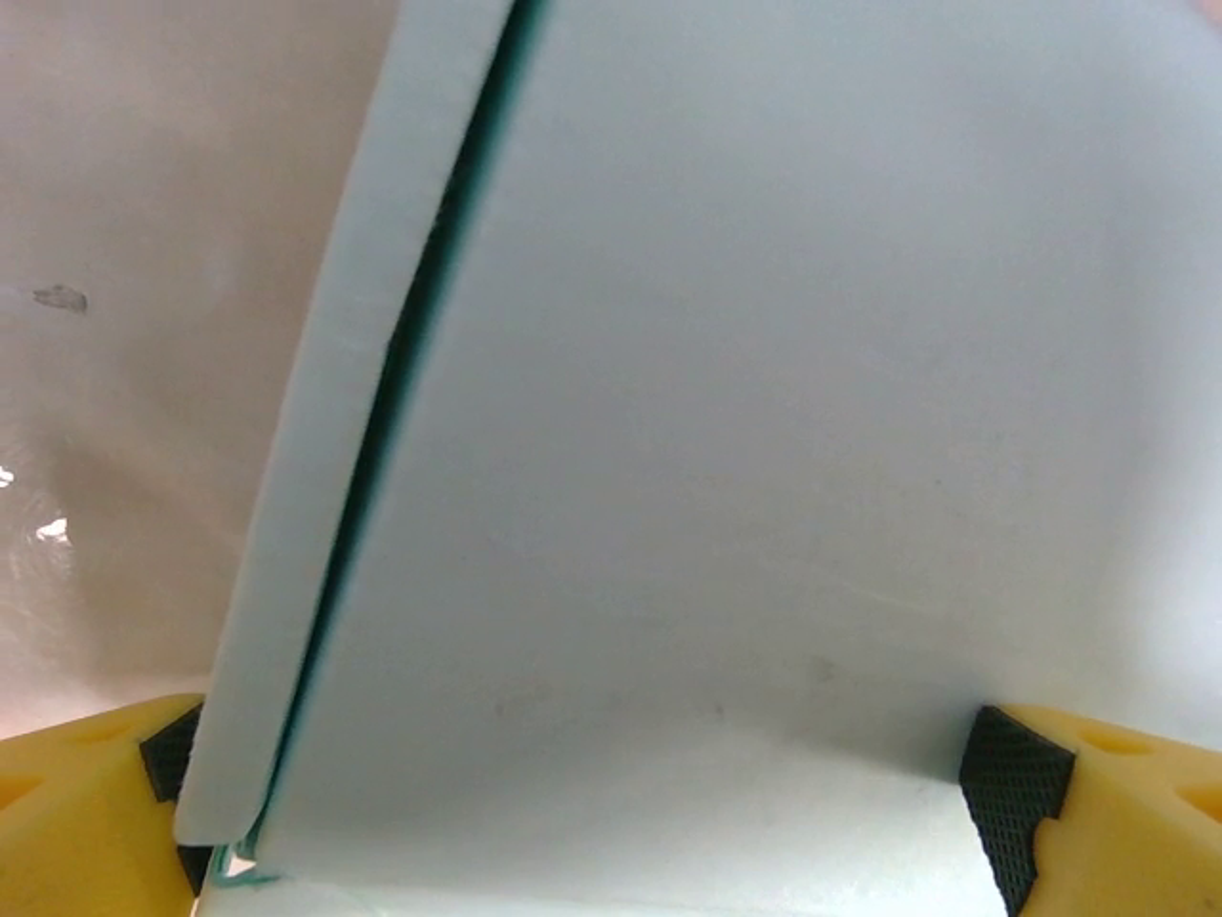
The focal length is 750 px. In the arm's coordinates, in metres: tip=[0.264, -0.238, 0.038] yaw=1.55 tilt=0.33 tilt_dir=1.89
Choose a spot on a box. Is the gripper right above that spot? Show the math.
Box: at (764, 383)
Spot straight below the gripper: (604, 739)
Gap right in the image ≈ 0.014 m
Gap up in the image ≈ 0.046 m
Image right, in the arm's axes = (cos(yaw), sin(yaw)) = (cos(1.55), sin(1.55)) = (0.021, 1.000)
Image up, in the arm's axes = (-sin(yaw), cos(yaw)) = (-1.000, 0.021)
Move = gap right * image right + gap up * image up = 0.014 * (0.021, 1.000) + 0.046 * (-1.000, 0.021) = (-0.046, 0.015) m
Target = tip + move = (0.264, -0.238) + (-0.046, 0.015) = (0.218, -0.223) m
Distance to move = sqrt((-0.046)^2 + 0.015^2) = 0.048 m
Lined up (within 0.02 m)? 0.048 >= 0.02, so no
